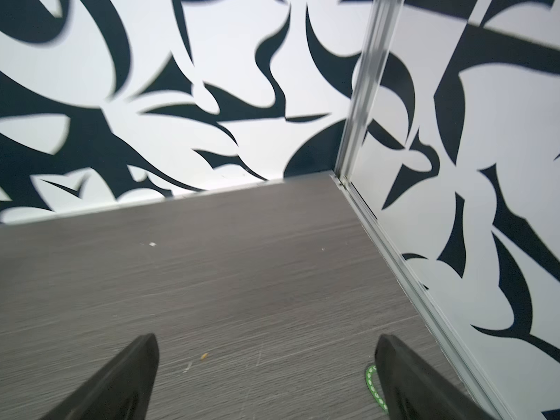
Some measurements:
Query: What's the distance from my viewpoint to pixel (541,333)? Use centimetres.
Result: 27.7 cm, roughly.
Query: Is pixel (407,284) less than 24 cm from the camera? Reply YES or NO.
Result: NO.
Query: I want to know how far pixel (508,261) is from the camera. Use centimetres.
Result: It's about 29.9 cm away.
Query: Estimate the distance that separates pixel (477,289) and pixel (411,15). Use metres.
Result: The distance is about 0.396 m.
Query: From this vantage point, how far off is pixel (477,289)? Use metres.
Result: I'd say 0.337 m.
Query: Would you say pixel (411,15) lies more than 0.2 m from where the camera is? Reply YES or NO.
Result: YES.
